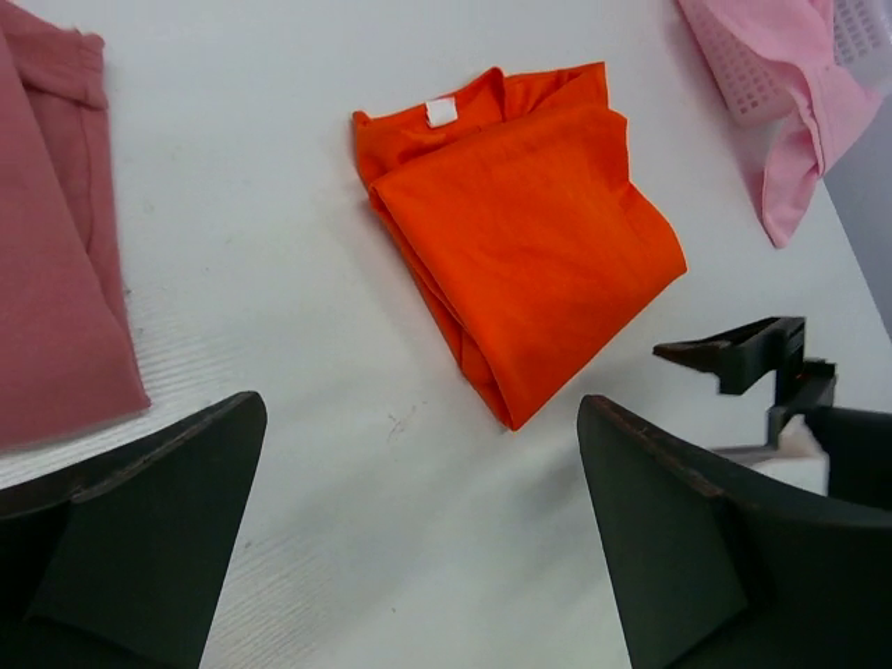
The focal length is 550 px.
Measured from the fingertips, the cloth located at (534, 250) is 249 millimeters away.
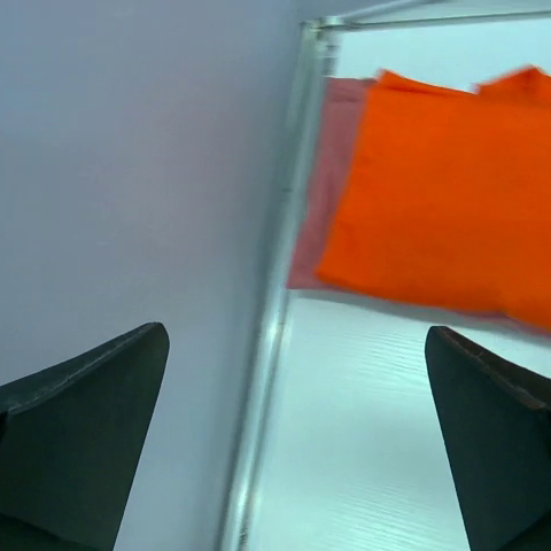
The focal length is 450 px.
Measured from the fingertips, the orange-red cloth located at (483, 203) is 271 millimeters away.
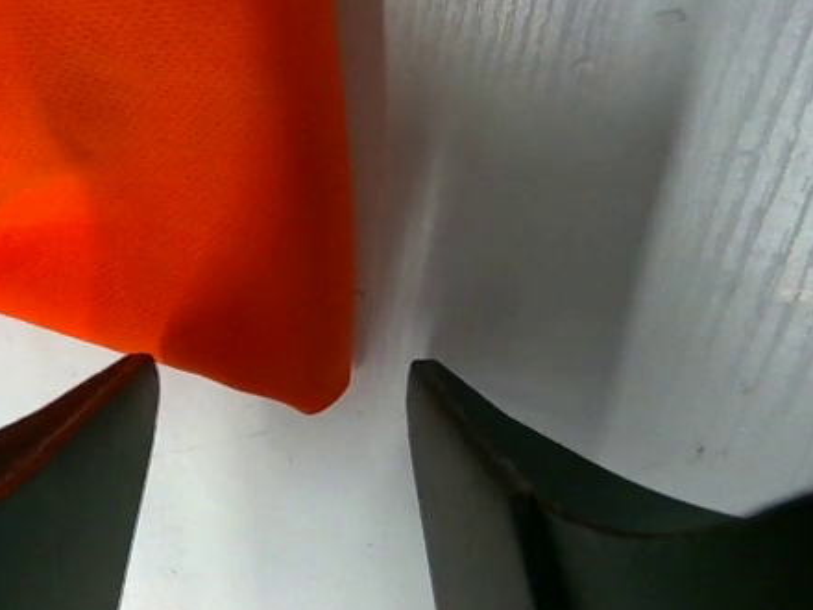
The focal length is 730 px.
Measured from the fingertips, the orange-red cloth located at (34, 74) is 75 millimeters away.
